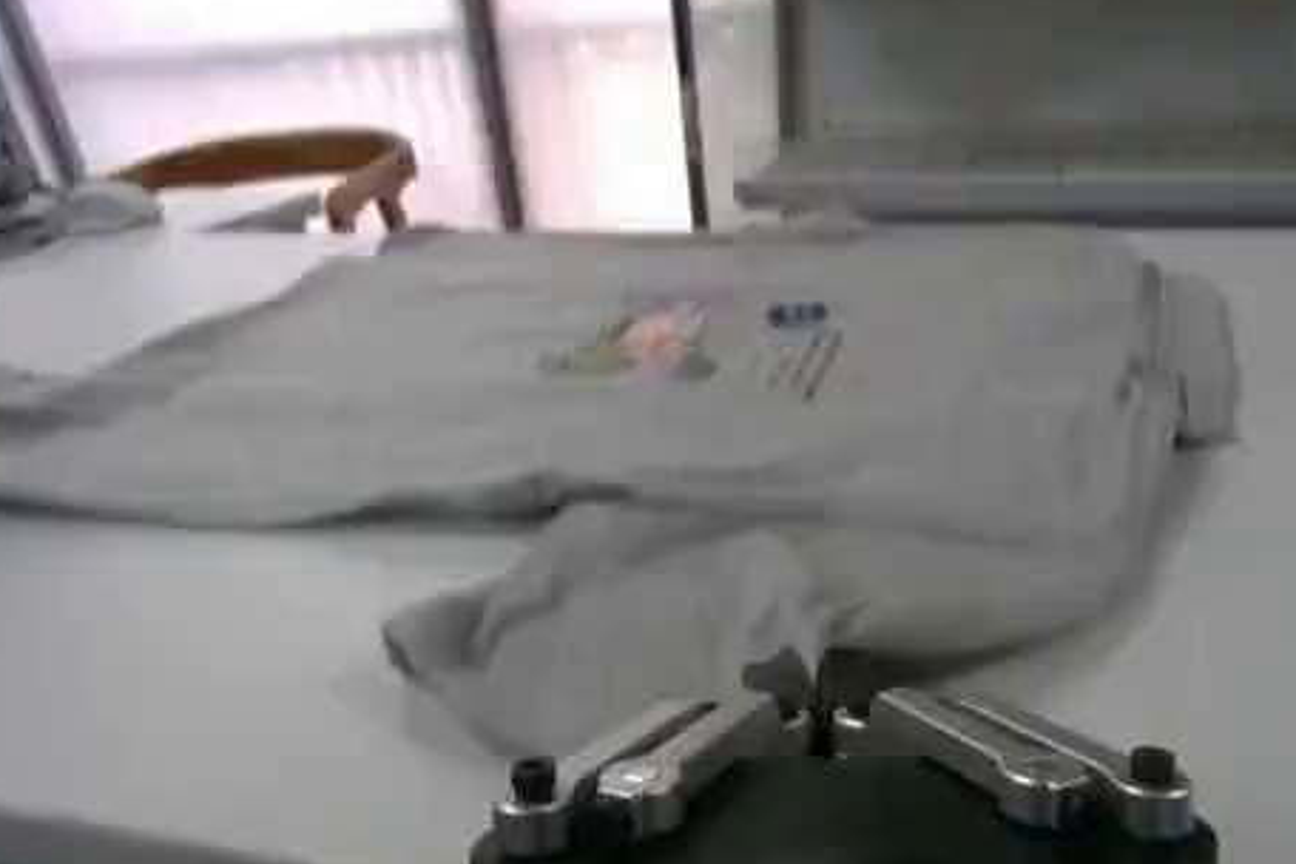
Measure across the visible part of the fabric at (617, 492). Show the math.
Actual span ≈ 42.9 cm
Opposite edges: (34, 504), (1159, 481)
Span in pixels = √((1159 - 34)² + (504 - 481)²) = 1125 px
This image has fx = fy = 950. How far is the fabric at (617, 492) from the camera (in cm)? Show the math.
Depth = focal length × actual span / span in pixels = 950 × 42.9 / 1125 = 36.2 cm
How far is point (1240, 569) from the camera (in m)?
0.282
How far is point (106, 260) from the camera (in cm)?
78.6
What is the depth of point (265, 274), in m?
0.705
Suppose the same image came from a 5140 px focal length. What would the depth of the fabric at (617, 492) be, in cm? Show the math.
Depth = focal length × actual span / span in pixels = 5140 × 42.9 / 1125 = 196.0 cm
